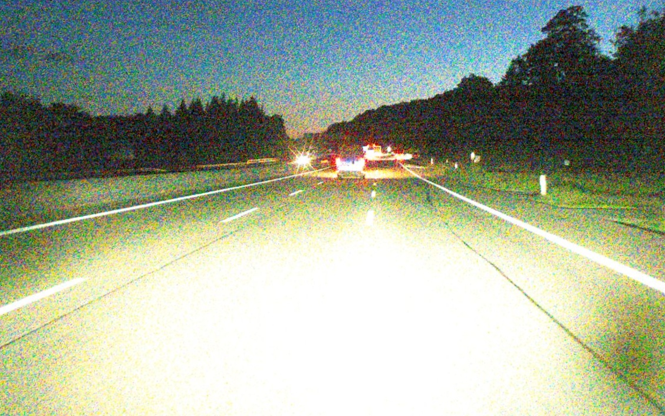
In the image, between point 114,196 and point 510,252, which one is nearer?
point 510,252

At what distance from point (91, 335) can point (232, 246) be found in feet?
28.4

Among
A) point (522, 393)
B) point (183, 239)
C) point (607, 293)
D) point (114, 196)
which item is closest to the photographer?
point (522, 393)

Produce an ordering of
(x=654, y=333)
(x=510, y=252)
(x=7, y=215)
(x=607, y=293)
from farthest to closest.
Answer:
1. (x=7, y=215)
2. (x=510, y=252)
3. (x=607, y=293)
4. (x=654, y=333)

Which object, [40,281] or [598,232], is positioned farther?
[598,232]

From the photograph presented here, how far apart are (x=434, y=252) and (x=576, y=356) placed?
8835mm

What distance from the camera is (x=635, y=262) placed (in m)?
15.2

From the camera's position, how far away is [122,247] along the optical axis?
17.0 meters

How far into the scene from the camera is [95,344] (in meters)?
8.20

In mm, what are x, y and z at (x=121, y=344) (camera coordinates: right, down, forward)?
(-1779, 1089, 8220)

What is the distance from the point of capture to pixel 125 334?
862cm

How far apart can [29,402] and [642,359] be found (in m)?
4.65

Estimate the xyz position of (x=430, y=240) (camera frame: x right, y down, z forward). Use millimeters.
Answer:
(1974, 619, 19182)

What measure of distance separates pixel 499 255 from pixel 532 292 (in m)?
4.48

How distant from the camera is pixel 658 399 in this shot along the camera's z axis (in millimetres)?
6394

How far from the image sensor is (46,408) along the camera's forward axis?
614cm

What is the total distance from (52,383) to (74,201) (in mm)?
24382

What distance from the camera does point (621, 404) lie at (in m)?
6.21

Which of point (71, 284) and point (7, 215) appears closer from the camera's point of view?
point (71, 284)

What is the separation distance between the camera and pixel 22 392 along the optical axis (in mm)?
6499

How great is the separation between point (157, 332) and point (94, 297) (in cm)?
247

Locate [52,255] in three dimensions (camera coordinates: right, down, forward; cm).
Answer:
(-440, 71, 1533)

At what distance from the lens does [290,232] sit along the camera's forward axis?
20.8m
